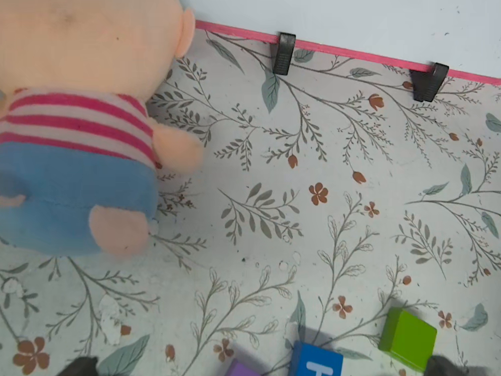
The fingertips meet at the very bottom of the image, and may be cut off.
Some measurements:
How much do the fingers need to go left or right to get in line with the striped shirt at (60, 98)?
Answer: Left: 10.3 cm
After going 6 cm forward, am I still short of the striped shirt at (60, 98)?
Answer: Yes
